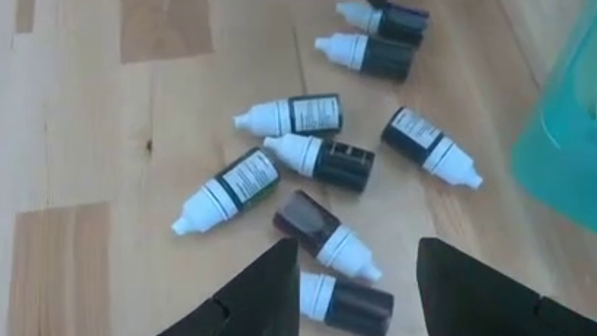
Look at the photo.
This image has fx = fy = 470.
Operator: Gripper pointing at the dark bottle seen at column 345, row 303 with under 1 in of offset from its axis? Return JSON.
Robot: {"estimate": false}
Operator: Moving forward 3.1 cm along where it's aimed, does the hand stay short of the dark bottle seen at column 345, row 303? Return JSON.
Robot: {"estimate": true}
